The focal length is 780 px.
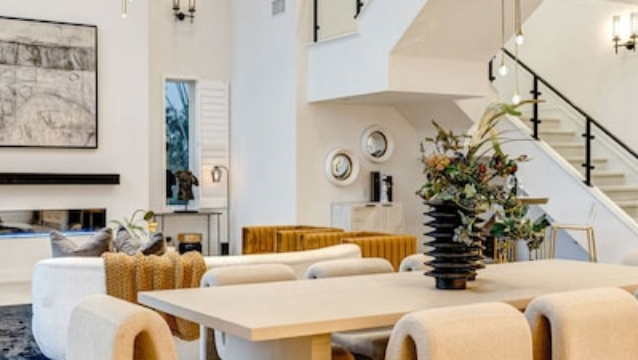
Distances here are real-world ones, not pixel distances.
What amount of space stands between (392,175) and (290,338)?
8.46 meters

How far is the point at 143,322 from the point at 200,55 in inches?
360

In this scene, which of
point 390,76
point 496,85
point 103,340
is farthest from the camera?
point 496,85

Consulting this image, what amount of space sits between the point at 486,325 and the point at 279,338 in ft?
2.30

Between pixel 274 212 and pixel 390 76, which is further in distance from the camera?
pixel 274 212

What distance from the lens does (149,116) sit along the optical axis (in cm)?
1081

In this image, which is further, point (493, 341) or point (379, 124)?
point (379, 124)

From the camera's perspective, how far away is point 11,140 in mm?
9217

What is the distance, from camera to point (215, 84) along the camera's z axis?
11.4 m

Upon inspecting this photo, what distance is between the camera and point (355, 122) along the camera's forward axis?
424 inches

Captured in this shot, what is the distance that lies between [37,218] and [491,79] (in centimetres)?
606

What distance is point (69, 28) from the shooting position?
31.5ft

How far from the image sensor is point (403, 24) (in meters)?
8.25

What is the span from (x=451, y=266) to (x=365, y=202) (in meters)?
7.34

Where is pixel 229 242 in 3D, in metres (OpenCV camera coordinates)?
(-1.31, 0.91, 11.36)

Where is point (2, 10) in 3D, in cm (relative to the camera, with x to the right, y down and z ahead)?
(-383, -205, 920)

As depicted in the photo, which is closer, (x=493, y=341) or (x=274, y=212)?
(x=493, y=341)

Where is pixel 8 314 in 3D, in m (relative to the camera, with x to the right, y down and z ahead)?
(-2.83, 1.23, 6.95)

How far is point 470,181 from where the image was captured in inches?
137

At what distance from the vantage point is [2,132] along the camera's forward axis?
9147mm

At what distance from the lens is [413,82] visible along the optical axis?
8902 millimetres

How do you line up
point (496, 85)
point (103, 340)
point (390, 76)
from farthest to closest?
point (496, 85)
point (390, 76)
point (103, 340)

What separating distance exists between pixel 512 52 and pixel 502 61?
0.62 m
